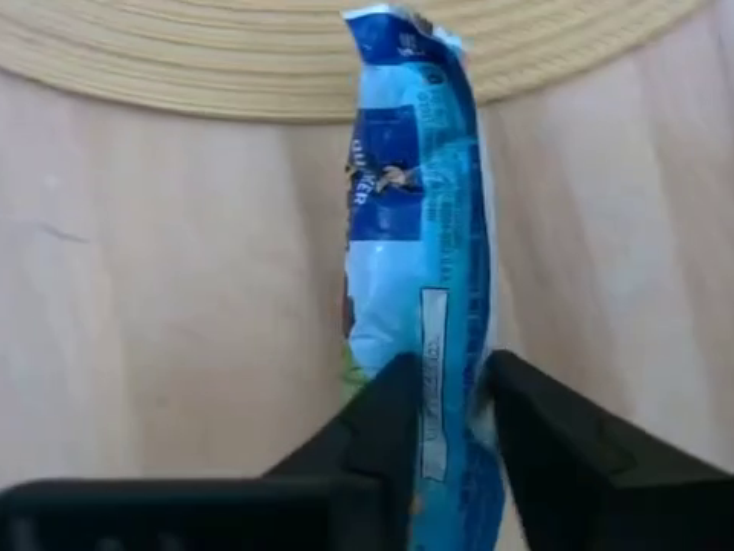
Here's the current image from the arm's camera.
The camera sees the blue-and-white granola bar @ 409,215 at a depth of 3.6 in.
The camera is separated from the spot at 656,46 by 4.9 in.
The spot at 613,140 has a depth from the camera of 4.8 in.
